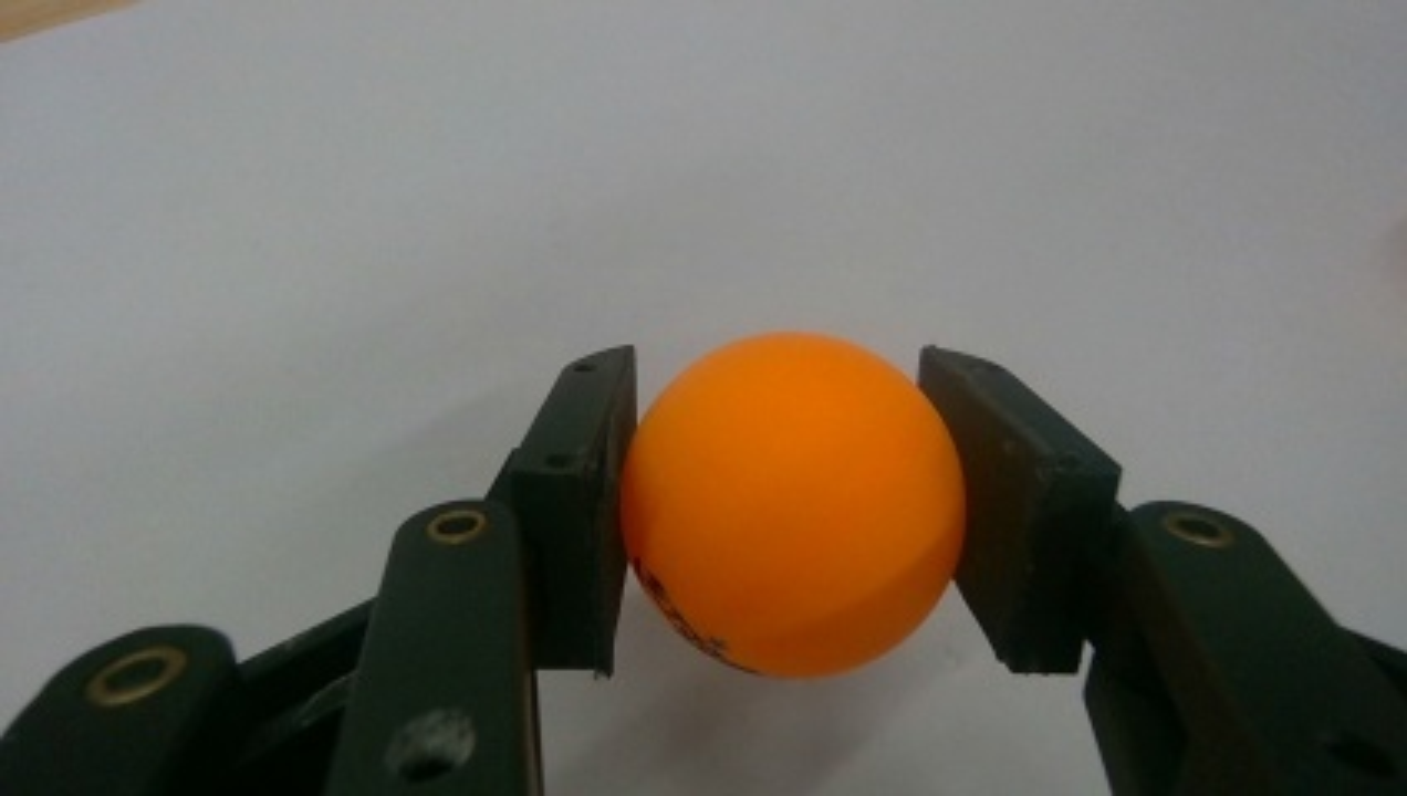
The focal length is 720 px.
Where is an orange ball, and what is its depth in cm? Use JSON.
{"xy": [794, 475], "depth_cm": 7.9}
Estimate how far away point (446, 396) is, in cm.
14.1
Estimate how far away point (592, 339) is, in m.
0.150
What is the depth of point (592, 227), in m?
0.165
